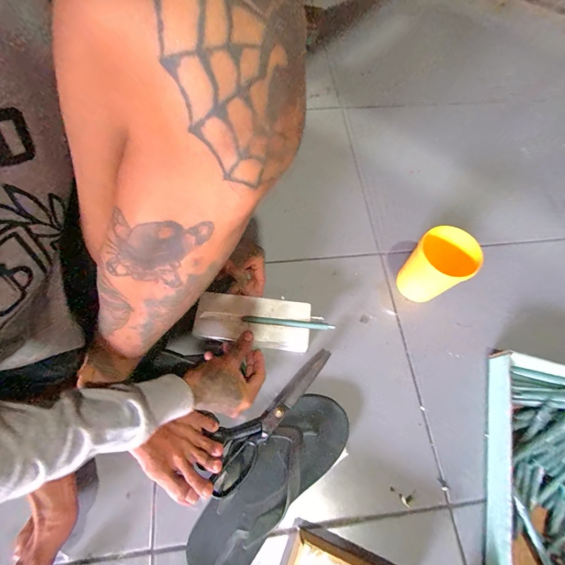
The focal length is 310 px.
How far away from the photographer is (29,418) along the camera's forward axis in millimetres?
276

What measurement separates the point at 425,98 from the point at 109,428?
3.619 ft

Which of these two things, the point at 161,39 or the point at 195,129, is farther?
the point at 195,129

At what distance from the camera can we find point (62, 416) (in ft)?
0.948

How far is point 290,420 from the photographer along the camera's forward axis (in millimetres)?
454

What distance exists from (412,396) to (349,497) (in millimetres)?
173

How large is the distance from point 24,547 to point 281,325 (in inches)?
15.83

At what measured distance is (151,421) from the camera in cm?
33.0

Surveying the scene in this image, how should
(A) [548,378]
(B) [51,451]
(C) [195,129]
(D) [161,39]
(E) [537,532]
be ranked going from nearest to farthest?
(D) [161,39] < (C) [195,129] < (B) [51,451] < (E) [537,532] < (A) [548,378]

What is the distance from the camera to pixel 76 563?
14.94 inches

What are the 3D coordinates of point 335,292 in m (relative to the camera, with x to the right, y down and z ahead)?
(0.095, 0.019, 0.560)

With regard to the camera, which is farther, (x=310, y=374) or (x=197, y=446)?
(x=310, y=374)

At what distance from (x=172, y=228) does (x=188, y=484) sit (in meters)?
0.366

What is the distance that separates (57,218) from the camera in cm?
26.1

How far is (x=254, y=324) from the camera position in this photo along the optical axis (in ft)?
1.578

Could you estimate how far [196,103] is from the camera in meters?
0.129

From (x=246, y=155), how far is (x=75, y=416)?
0.979ft

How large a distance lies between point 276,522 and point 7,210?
17.38 inches

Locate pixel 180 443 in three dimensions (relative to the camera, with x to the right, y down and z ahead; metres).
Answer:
(-0.135, 0.215, 0.414)

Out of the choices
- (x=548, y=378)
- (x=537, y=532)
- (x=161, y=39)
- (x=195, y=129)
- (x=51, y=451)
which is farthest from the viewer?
(x=548, y=378)

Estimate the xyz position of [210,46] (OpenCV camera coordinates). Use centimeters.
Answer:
(-2.7, -8.9, 11.7)

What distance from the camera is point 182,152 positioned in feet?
0.483
